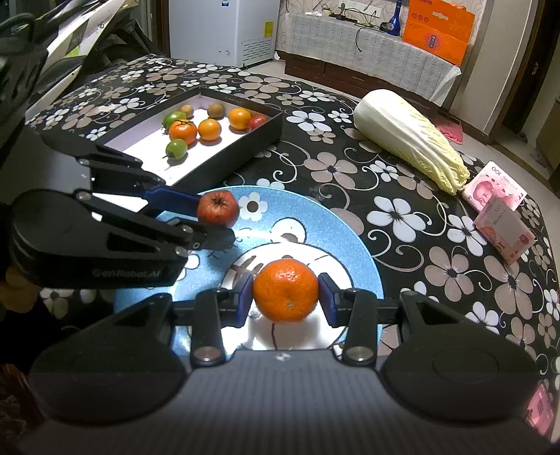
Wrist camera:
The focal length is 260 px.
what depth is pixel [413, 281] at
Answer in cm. Estimated at 23.3 cm.
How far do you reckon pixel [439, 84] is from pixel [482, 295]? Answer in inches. 61.4 in
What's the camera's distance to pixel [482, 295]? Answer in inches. About 8.8 in from the camera.
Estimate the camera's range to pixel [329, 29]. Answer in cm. Approximately 139.1 cm.
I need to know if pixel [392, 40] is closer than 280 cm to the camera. yes
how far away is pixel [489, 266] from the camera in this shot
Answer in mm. It's roughly 252 mm from the lens.
